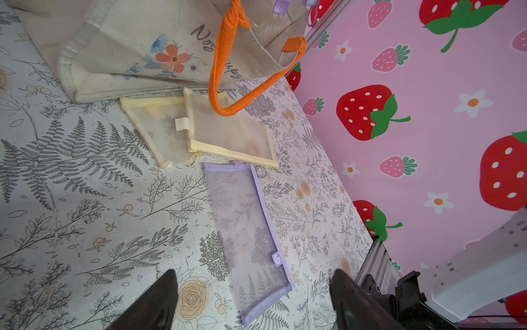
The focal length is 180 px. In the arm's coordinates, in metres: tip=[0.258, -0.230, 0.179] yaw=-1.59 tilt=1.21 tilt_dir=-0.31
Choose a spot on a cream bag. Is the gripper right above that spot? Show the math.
Cream bag: at (116, 48)
Where the gripper would land: (164, 299)
Offset right in the picture ≈ -0.139 m
Offset up in the picture ≈ 0.214 m
Picture right, in the arm's axes = (cos(yaw), sin(yaw)) = (cos(-1.59), sin(-1.59)) = (-0.019, -1.000)
Picture up, in the arm's axes = (-sin(yaw), cos(yaw)) = (1.000, -0.019)
Move = offset right × picture right + offset up × picture up = -0.139 × (-0.019, -1.000) + 0.214 × (1.000, -0.019) = (0.217, 0.135) m
Target = tip + move = (0.258, -0.230) + (0.217, 0.135) = (0.475, -0.095) m
Distance to move = √(0.217² + 0.135²) = 0.256 m
Lined up (within 0.02 m)? 0.256 ≥ 0.02, so no
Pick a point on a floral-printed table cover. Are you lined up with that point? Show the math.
Floral-printed table cover: at (107, 219)
Where the gripper would land: (164, 299)
Offset right in the picture ≈ -0.082 m
Offset up in the picture ≈ 0.067 m
Picture right, in the arm's axes = (cos(yaw), sin(yaw)) = (cos(-1.59), sin(-1.59)) = (-0.019, -1.000)
Picture up, in the arm's axes = (-sin(yaw), cos(yaw)) = (1.000, -0.019)
Move = offset right × picture right + offset up × picture up = -0.082 × (-0.019, -1.000) + 0.067 × (1.000, -0.019) = (0.069, 0.081) m
Target = tip + move = (0.258, -0.230) + (0.069, 0.081) = (0.327, -0.149) m
Distance to move = √(0.069² + 0.081²) = 0.106 m
Lined up (within 0.02 m)? 0.106 ≥ 0.02, so no
